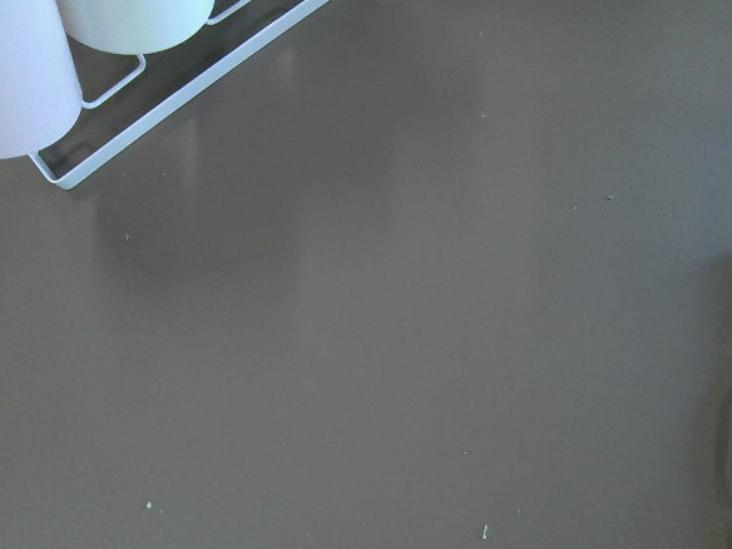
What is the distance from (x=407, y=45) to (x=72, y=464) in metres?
0.31

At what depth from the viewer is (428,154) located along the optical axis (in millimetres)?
350

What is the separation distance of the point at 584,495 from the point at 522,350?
0.09 m

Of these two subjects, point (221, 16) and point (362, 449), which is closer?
point (362, 449)

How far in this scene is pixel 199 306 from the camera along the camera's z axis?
0.34 metres

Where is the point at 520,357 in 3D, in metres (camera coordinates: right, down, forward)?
(0.089, 0.048, 0.334)

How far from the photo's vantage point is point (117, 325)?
0.34 metres

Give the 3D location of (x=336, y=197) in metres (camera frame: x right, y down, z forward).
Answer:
(-0.017, -0.046, 0.347)

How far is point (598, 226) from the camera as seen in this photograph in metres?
0.34

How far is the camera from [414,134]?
35.2 cm

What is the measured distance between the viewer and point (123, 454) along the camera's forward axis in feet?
1.07

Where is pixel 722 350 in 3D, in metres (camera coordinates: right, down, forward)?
(0.208, 0.044, 0.335)

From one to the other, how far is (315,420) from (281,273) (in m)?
0.09

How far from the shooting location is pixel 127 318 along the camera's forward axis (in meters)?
0.34

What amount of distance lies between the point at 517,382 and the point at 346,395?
9.8cm

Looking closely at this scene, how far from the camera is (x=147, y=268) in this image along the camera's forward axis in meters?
0.34

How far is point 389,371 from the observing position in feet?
1.09

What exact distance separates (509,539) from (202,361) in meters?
0.20

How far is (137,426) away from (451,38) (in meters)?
0.30

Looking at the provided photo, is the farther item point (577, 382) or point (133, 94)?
point (133, 94)
